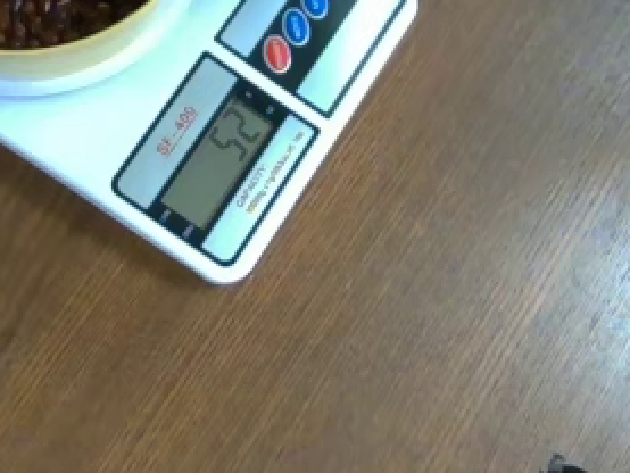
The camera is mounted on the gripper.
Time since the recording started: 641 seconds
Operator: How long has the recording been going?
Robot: It has been going for 641 seconds.
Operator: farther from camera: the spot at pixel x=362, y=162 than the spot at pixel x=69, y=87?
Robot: Yes
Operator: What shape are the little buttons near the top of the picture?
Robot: The buttons are oval.
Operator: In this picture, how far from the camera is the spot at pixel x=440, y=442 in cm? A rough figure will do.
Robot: 30 centimeters
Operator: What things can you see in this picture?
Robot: A digital scale, a bowl of dark food, a wooden surface
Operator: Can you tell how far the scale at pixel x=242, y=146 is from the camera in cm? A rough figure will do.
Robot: 29 centimeters
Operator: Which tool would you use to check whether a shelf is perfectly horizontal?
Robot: A spirit level
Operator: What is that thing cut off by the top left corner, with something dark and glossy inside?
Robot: A bowl
